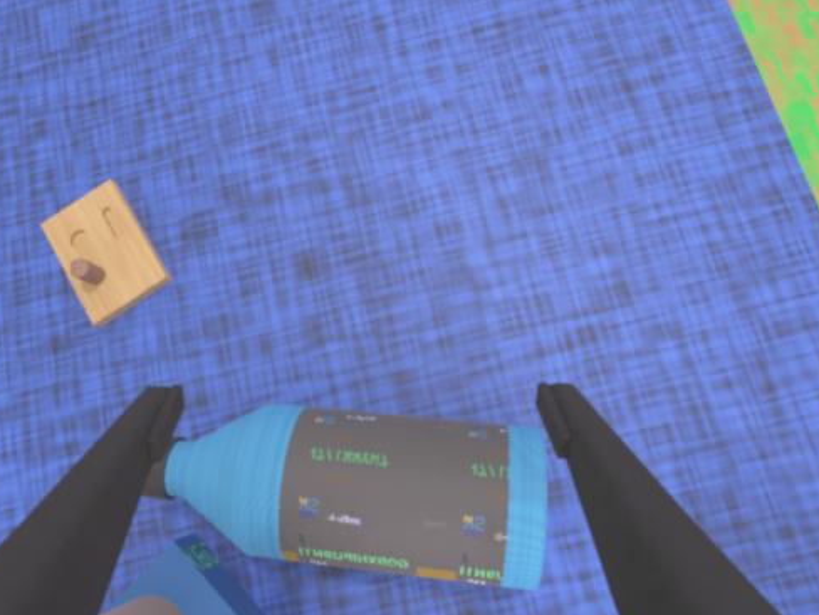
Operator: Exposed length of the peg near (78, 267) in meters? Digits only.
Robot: 0.02
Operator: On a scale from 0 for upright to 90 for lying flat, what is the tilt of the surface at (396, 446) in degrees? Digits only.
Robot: 53
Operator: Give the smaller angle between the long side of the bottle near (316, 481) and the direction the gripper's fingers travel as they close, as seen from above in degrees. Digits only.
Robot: 6
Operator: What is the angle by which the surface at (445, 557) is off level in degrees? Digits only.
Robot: 40
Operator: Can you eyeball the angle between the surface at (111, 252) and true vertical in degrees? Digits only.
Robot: 90
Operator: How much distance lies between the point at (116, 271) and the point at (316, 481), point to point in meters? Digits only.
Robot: 0.18
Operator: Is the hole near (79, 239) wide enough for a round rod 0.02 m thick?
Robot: no
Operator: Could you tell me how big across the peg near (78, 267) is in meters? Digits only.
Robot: 0.01
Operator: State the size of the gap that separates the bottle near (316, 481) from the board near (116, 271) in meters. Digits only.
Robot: 0.08
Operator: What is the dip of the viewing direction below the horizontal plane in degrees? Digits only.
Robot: 78
